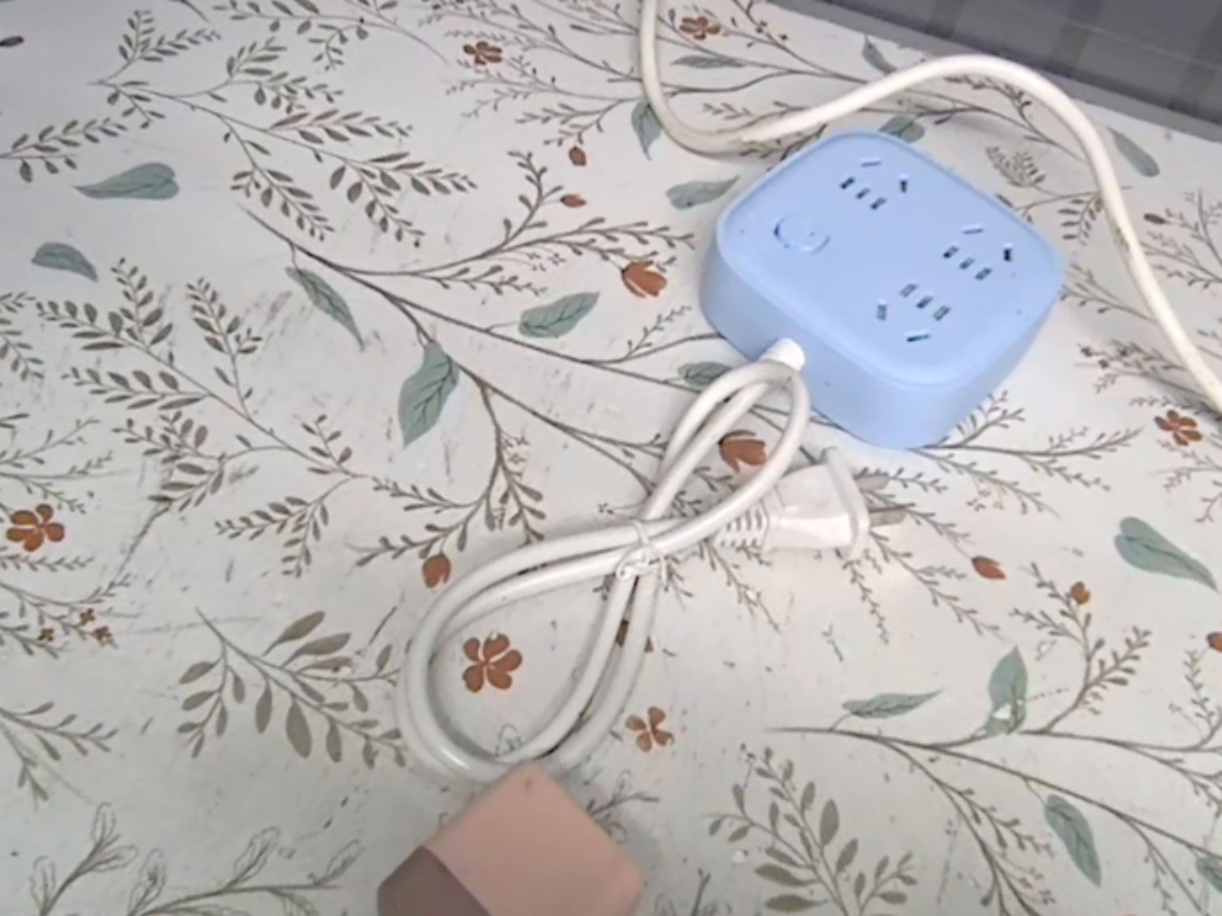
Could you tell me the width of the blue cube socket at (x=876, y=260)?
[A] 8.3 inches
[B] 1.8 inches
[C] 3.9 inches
[C]
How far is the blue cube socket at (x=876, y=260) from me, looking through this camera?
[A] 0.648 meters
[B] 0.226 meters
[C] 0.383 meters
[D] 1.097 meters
[C]
